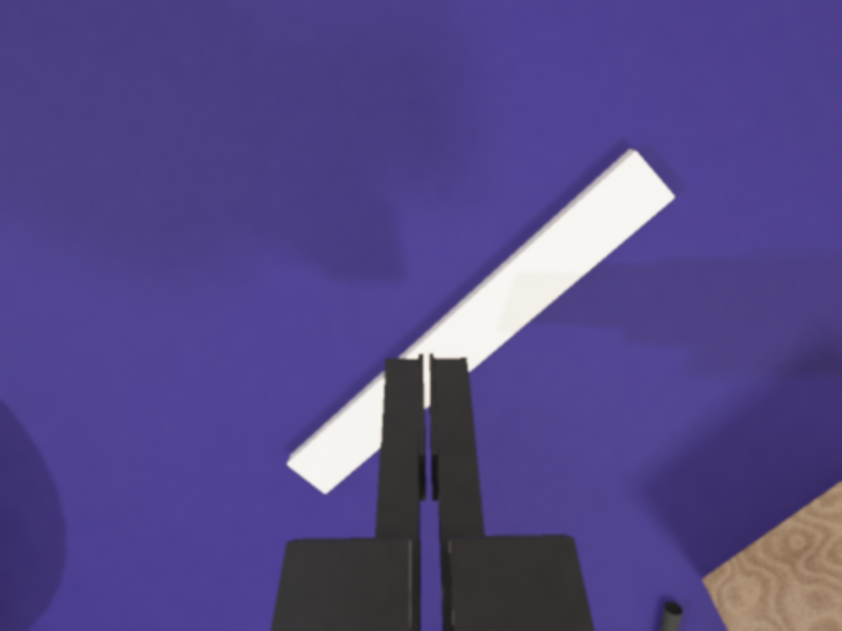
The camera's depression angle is 67°.
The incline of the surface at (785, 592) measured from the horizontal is 90°.
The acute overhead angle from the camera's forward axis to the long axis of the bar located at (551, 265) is 41°.
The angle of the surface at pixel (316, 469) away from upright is 90°.
